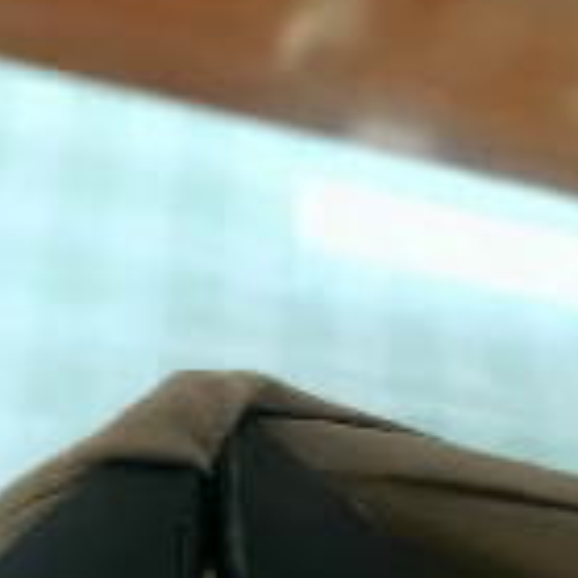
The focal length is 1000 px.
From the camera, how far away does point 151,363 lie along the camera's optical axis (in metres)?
0.590

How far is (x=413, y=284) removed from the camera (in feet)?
2.271

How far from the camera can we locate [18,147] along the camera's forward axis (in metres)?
0.624

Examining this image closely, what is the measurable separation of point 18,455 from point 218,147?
0.854 ft

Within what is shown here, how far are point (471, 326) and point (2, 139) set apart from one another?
337 mm

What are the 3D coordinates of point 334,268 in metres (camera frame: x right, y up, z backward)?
(0.031, 0.014, -0.675)

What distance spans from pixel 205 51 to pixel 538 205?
27.8 cm

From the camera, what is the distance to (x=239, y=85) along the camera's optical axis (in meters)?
0.710

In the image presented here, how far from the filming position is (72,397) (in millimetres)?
561

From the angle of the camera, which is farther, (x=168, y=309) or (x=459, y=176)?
(x=459, y=176)

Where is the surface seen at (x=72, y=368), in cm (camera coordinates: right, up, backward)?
(-12.4, -4.6, -56.9)

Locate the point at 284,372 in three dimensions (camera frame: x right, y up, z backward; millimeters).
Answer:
(-3, -52, -622)

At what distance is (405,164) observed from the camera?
744 mm

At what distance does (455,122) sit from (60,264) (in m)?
0.322

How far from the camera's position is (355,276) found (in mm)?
678

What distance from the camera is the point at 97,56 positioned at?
26.92 inches

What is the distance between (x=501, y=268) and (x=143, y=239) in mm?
265

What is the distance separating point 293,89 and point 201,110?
71 mm

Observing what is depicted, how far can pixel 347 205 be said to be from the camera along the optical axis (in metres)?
0.704
